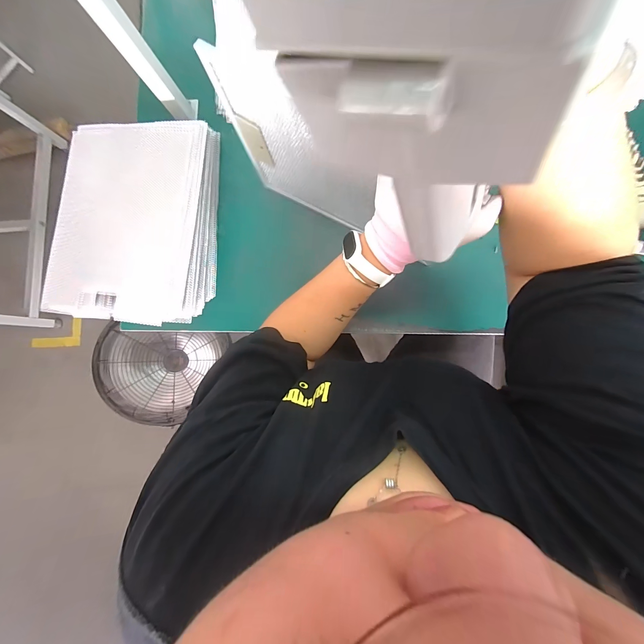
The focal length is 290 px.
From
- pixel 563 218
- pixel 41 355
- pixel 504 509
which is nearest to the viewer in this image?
pixel 504 509

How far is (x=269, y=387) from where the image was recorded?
1.041ft

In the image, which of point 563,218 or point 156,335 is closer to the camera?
point 563,218

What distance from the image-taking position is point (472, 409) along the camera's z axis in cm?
26.5

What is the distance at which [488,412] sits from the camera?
25.6cm

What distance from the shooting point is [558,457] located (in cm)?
19.7

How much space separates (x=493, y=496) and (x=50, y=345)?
1.867 meters

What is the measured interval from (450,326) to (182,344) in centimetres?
88.9

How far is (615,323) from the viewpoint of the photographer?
9.03 inches

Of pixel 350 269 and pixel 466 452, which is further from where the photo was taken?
pixel 350 269

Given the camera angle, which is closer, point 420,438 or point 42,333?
point 420,438

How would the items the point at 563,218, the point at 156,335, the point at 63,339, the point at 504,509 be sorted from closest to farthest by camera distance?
the point at 504,509 < the point at 563,218 < the point at 156,335 < the point at 63,339

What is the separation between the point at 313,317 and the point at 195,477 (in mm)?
213

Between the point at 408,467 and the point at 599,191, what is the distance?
26.3 centimetres

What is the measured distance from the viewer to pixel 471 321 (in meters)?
0.487

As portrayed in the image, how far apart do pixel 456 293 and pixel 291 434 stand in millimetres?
378

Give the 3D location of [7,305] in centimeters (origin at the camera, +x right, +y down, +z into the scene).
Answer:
(-177.3, -9.2, 164.5)

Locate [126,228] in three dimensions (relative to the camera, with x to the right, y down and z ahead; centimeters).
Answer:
(-32.9, -15.8, 49.2)

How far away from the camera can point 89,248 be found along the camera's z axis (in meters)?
0.494

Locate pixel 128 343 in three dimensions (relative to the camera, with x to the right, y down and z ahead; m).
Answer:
(-0.628, 0.070, 0.945)

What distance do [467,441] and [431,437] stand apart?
0.028 metres

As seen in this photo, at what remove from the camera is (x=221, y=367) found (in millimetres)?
355

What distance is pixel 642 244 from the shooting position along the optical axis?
0.454 meters
